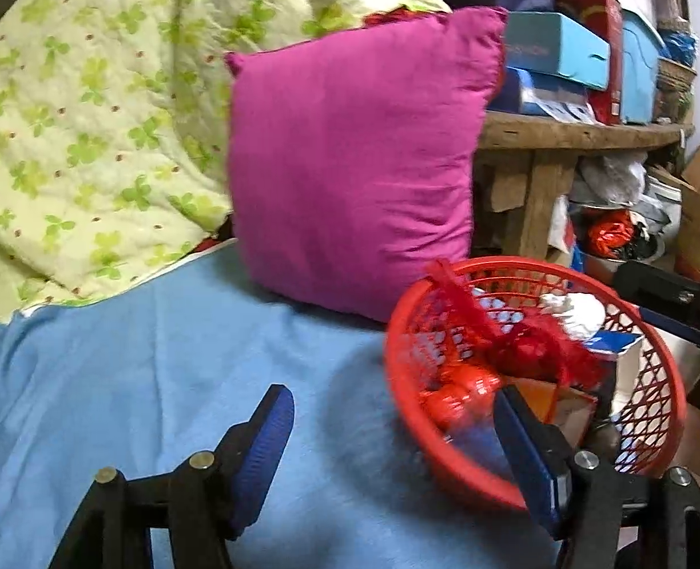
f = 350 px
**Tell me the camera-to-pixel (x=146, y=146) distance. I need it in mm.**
778 mm.

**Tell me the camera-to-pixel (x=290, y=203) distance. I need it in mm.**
385 mm.

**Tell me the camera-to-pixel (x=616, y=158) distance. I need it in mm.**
794 mm.

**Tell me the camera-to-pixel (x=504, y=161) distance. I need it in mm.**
447 mm.

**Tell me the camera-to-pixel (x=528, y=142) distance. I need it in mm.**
397 mm.

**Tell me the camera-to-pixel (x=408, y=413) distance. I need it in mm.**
184 mm.

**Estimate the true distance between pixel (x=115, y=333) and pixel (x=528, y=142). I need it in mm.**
719 mm.

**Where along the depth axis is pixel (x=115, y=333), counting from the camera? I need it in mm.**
520 mm.

